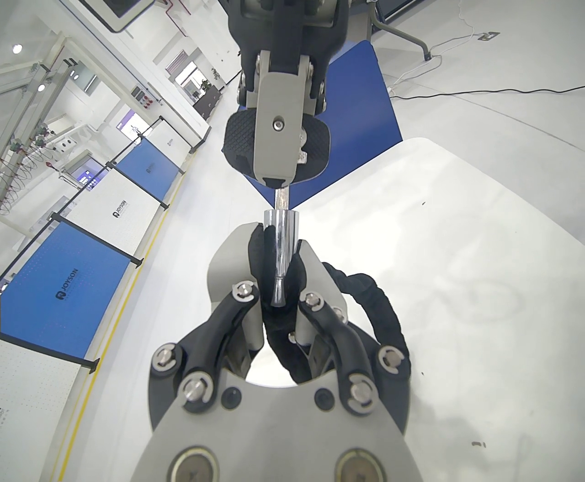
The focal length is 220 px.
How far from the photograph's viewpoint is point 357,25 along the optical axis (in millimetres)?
1676

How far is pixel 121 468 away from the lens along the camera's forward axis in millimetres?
1218

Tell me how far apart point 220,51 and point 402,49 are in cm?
494.5

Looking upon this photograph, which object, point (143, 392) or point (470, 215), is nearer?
point (470, 215)

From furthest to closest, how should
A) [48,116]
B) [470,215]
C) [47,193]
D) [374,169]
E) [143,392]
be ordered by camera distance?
[48,116] > [47,193] > [143,392] > [374,169] > [470,215]

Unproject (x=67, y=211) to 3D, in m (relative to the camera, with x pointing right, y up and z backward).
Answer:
(-2.856, 0.457, -2.782)

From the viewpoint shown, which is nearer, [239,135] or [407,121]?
[239,135]

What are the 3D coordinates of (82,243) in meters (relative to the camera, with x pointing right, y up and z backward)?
(-2.597, 0.026, -2.751)

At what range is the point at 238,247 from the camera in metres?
0.102

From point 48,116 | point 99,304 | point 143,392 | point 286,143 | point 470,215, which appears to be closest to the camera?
point 286,143

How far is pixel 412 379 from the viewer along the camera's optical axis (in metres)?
0.245

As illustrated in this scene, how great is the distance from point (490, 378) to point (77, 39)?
6.468 meters

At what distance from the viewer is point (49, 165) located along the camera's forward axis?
4.049 meters

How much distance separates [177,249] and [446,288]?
280.6 cm

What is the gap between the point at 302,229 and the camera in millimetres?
534

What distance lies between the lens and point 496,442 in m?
0.174

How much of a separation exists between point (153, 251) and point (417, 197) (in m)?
3.502

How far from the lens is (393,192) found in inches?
16.93

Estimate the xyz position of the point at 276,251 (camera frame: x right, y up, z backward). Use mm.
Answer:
(-2, -3, -109)

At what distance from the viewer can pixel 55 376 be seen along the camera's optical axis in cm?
223.2

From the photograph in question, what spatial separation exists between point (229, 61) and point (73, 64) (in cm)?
342.8

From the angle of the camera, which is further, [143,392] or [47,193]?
[47,193]
